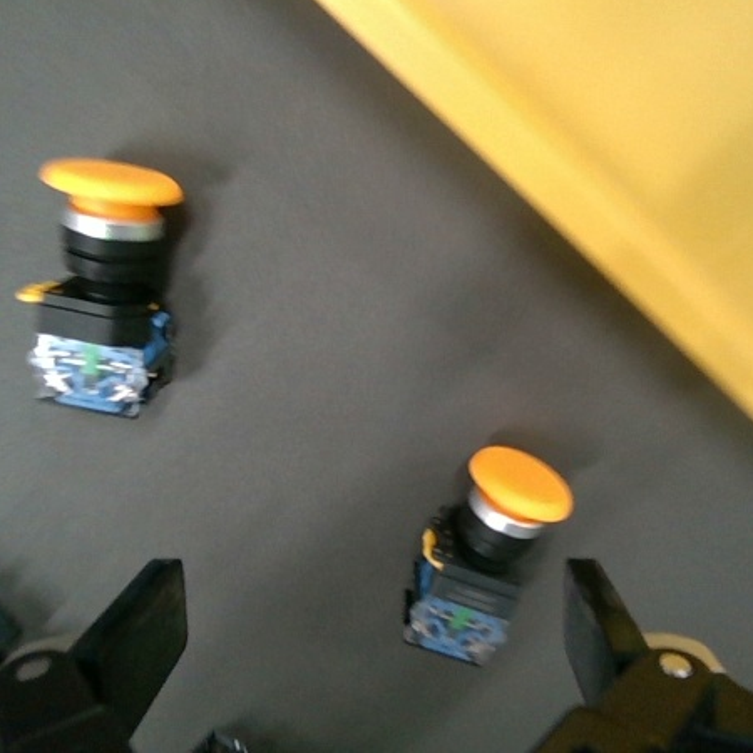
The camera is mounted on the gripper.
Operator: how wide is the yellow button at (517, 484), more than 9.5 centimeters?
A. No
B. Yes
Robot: A.
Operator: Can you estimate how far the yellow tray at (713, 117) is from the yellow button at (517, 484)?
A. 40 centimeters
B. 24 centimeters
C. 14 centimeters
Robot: C.
